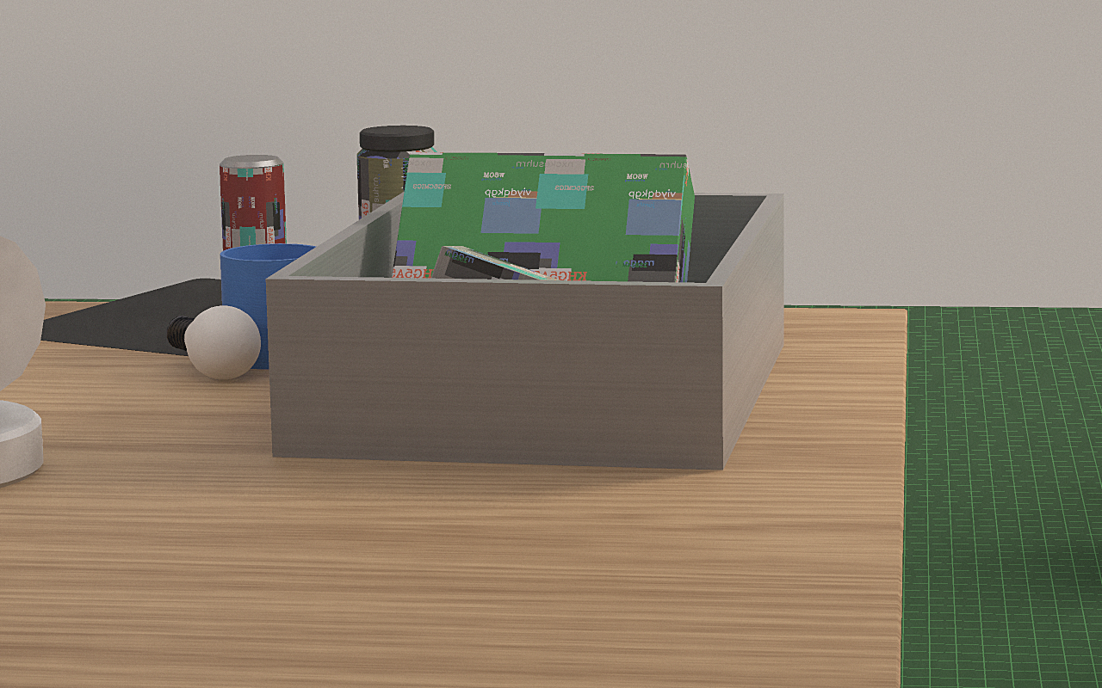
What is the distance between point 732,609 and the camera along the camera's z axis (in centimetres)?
145.5

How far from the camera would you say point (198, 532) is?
1622 mm

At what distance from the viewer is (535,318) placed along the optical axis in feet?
5.74

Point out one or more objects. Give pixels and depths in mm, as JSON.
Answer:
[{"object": "bulb", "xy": [218, 340], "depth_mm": 2013}]

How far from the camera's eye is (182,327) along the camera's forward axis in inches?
81.19

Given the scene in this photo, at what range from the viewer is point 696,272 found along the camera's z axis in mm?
2122

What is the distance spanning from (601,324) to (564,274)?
20.1 centimetres

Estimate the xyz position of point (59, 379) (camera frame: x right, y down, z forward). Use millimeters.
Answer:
(-371, 27, 2053)

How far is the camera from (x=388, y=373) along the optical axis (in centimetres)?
177.6

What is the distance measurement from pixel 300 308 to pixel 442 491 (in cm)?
16.6

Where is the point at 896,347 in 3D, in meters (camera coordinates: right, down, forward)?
(0.269, 0.003, 2.118)

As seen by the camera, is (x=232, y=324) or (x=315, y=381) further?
(x=232, y=324)

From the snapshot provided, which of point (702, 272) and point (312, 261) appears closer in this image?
point (312, 261)

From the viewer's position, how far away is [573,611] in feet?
4.78

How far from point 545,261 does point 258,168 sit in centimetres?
38.1

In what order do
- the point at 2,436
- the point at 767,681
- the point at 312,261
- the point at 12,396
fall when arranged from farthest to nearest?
the point at 12,396 → the point at 312,261 → the point at 2,436 → the point at 767,681

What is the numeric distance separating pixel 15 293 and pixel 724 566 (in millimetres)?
507

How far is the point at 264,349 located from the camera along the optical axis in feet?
6.80
